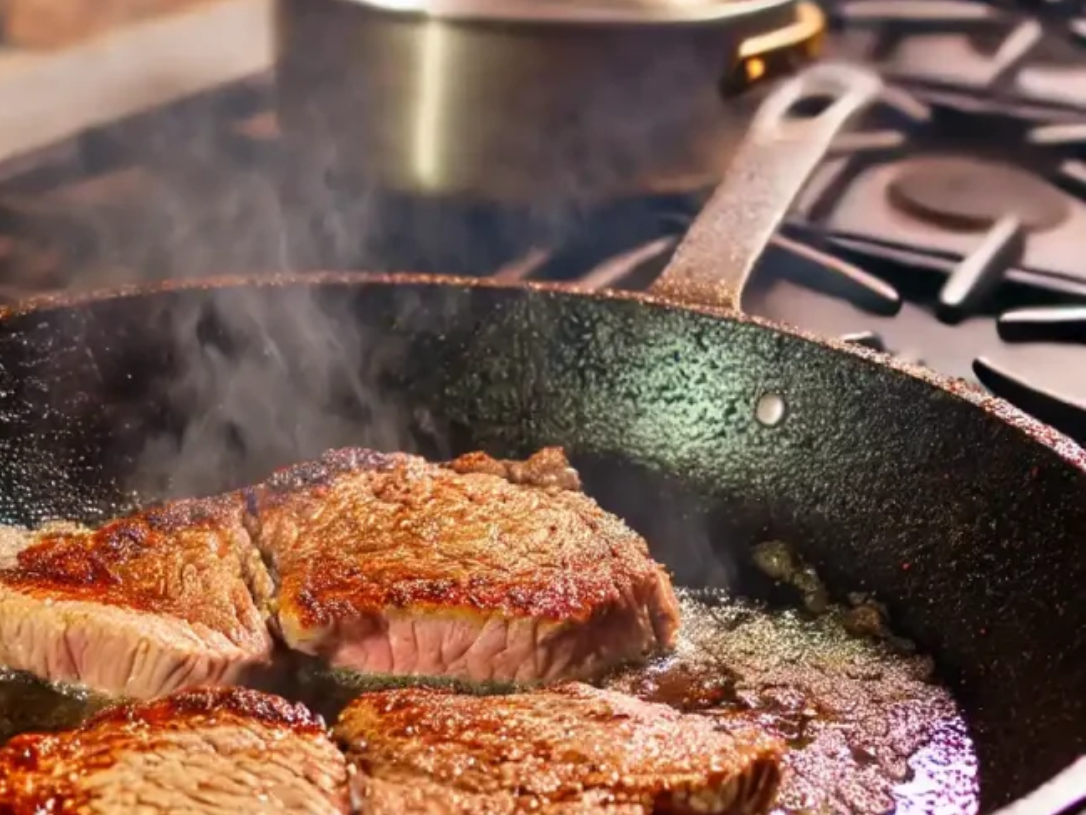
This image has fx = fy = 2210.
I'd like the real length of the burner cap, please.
approx. 6.6 cm

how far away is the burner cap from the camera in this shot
approx. 82.9 cm

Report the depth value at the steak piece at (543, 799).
approx. 46.3 cm

